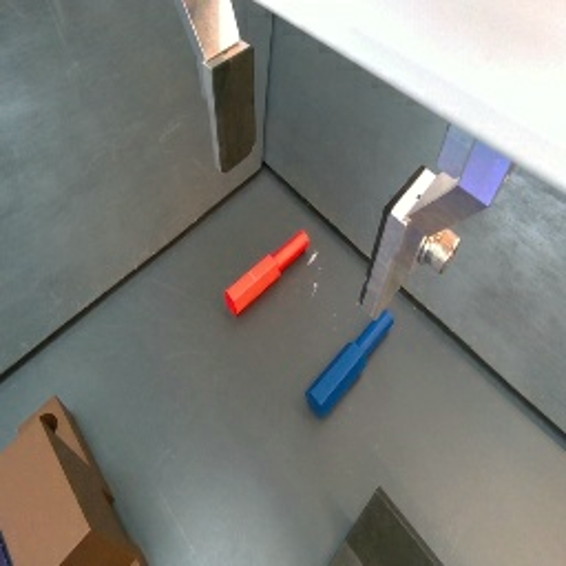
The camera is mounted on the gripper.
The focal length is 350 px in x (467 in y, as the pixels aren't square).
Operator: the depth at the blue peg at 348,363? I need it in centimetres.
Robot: Along the camera's viewing axis, the blue peg at 348,363 is 29.4 cm out.
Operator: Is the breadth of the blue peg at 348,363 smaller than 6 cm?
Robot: yes
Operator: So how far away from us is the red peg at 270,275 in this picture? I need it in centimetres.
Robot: The red peg at 270,275 has a depth from the camera of 34.3 cm.
